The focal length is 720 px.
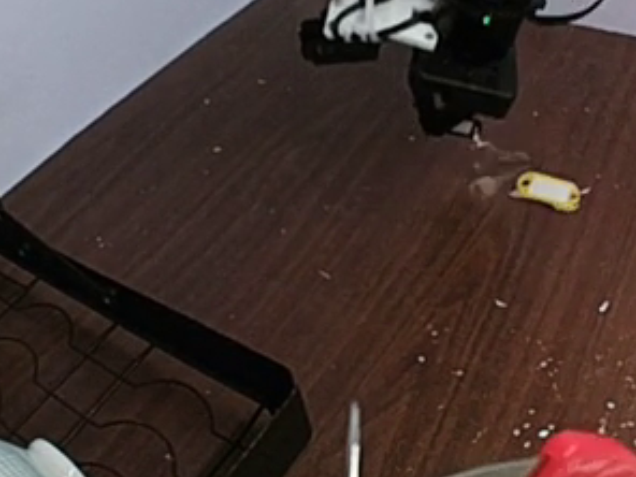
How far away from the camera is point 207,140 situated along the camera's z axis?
2.136 ft

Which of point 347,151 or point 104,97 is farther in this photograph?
point 104,97

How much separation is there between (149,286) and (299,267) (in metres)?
0.11

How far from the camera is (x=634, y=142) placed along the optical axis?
56.0cm

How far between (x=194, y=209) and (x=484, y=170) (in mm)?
236

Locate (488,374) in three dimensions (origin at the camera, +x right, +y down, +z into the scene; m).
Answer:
(0.103, 0.084, 0.427)

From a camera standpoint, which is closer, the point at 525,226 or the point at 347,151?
the point at 525,226

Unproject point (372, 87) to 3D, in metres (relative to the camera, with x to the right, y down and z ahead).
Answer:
(0.052, -0.144, 0.678)

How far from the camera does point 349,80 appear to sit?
69.2 cm

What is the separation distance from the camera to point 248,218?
56.6cm

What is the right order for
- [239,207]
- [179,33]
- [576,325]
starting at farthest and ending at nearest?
[179,33]
[239,207]
[576,325]

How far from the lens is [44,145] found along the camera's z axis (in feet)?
2.21

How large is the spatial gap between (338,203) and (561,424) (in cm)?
25.1

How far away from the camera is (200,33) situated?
2.660ft

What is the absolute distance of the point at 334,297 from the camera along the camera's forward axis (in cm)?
49.3

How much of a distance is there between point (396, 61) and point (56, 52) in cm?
33.7

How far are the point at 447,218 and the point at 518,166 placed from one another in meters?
0.08

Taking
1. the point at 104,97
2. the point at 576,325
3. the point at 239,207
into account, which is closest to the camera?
the point at 576,325

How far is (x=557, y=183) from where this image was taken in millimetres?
537

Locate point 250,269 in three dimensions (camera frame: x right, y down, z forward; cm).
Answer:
(-4.9, 2.3, 52.5)

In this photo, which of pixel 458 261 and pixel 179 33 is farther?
pixel 179 33

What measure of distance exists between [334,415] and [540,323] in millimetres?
144

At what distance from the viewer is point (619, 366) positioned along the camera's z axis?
1.350 feet
